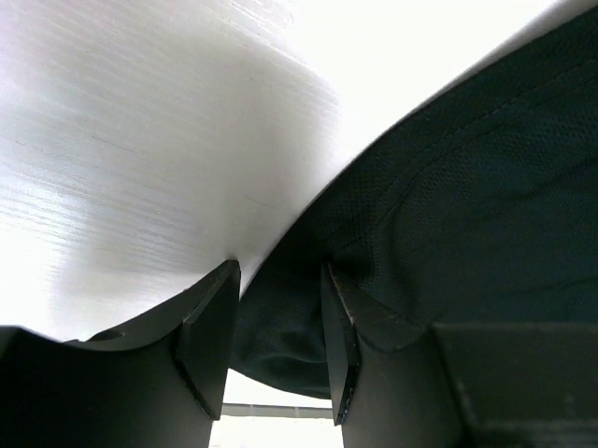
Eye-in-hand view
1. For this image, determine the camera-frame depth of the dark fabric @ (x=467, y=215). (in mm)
About 138 mm.
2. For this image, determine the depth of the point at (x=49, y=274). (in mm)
About 140 mm.
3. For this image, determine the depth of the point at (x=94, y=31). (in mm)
About 76 mm.
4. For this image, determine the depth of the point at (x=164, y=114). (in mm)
About 93 mm.
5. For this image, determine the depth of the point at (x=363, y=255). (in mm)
About 146 mm.
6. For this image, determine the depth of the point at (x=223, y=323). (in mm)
About 115 mm.
